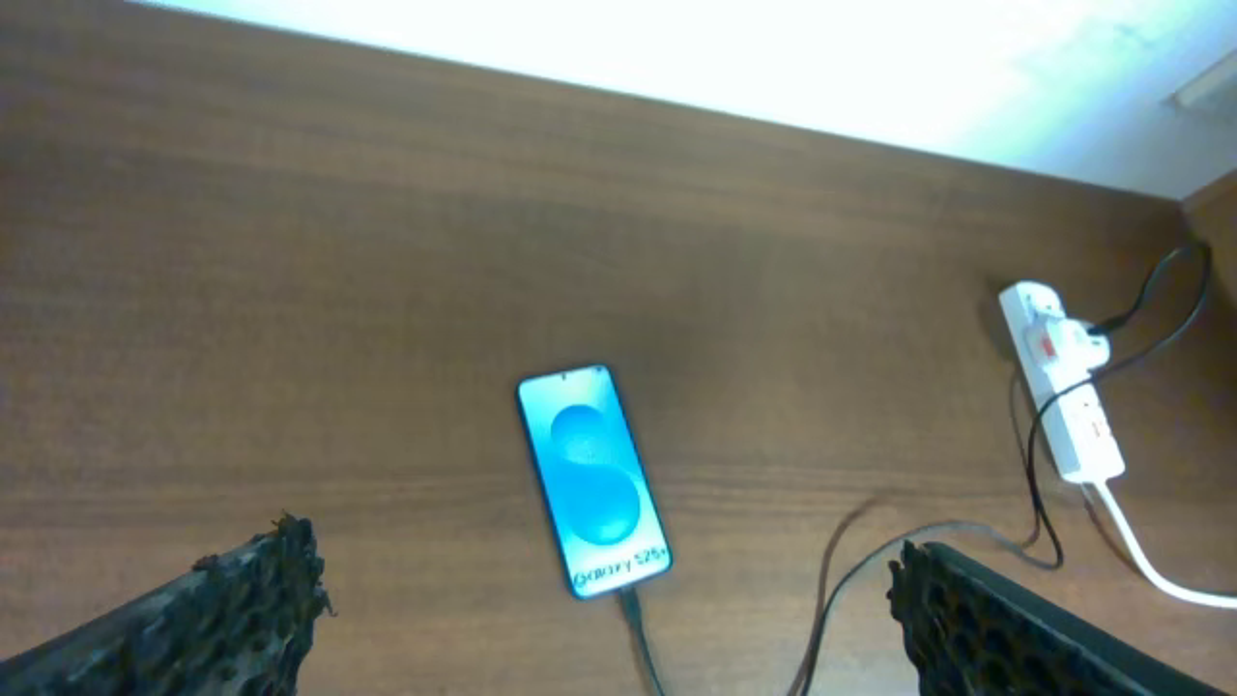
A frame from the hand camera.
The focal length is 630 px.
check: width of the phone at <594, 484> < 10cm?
yes
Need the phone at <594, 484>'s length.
16cm
